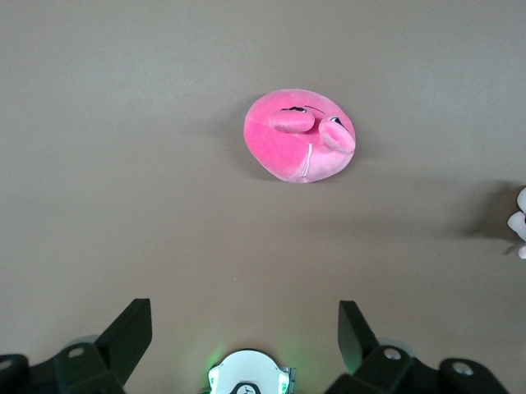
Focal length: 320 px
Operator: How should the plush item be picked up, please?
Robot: Please close the fingers gently around its soft body so that it isn't squashed too hard.
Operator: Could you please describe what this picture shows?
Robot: A round pink plush toy lies on a plain greyish surface, with two dark gripper fingers and a white device with green lights along the bottom edge and part of a white object at the right.
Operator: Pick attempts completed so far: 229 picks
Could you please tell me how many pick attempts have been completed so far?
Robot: 229 picks
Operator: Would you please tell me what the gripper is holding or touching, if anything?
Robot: Nothing, it appears empty.
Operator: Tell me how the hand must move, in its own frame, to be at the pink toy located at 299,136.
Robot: right: 2 in / up: 5 in / forward: 12 in
